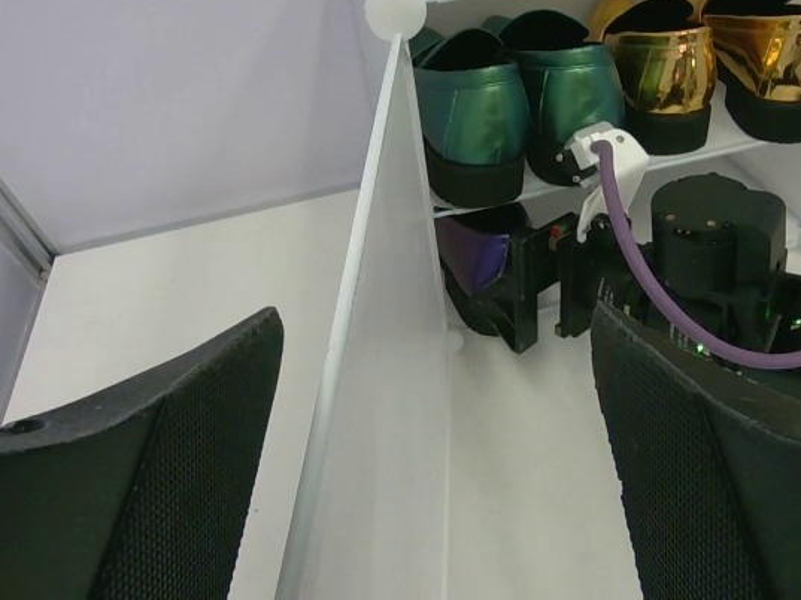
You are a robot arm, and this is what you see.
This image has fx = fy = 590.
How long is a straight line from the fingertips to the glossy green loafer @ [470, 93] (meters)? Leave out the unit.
0.298
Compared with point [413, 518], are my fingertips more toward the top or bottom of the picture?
top
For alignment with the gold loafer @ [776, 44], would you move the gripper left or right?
right
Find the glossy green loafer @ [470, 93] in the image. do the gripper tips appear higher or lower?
lower
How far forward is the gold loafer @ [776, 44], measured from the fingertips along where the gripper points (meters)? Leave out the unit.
0.333
